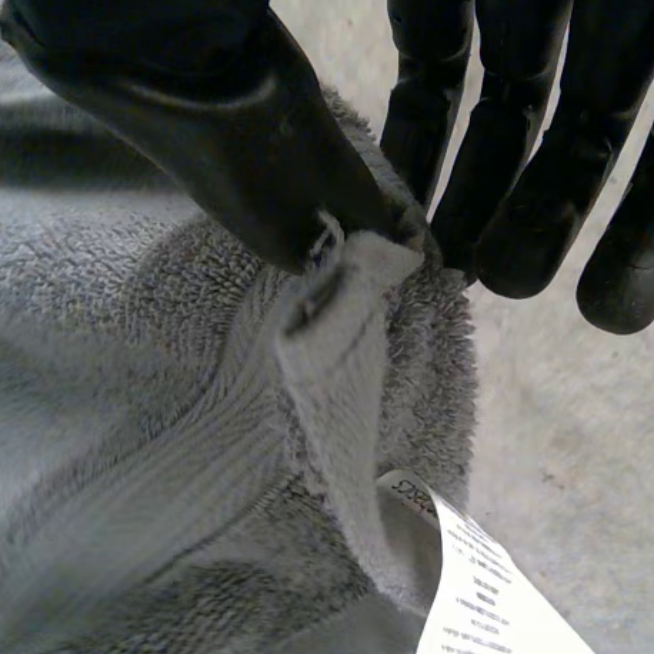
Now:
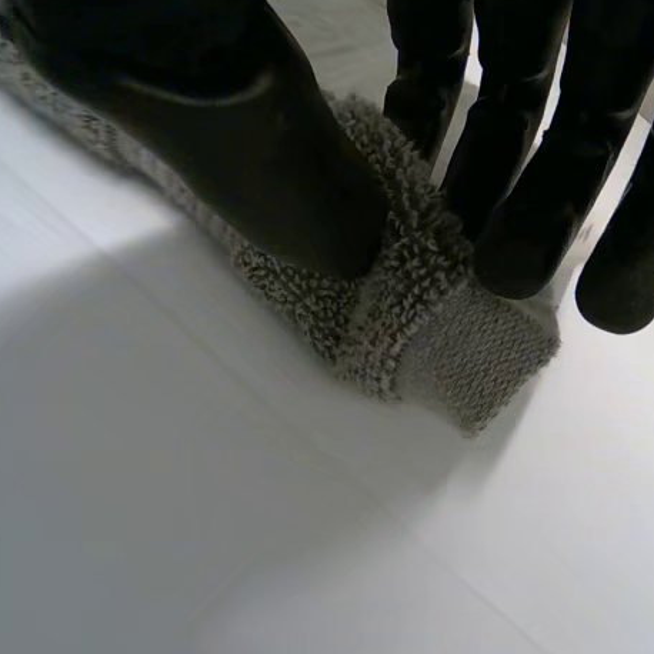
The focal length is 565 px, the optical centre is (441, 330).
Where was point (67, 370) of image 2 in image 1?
out of view
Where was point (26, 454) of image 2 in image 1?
out of view
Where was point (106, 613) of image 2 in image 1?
out of view
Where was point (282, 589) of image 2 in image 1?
out of view
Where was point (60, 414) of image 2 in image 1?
out of view
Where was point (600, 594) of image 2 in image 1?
out of view
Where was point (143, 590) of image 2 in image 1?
out of view
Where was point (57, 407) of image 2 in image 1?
out of view
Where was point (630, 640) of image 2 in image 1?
out of view
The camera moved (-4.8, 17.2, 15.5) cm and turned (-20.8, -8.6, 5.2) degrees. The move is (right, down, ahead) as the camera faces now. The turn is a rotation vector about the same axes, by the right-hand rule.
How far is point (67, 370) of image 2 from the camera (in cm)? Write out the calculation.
In image 1: out of view, so can't triangulate
Estimated depth ~ 9.9 cm
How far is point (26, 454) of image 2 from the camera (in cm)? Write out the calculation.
In image 1: out of view, so can't triangulate
Estimated depth ~ 8.8 cm
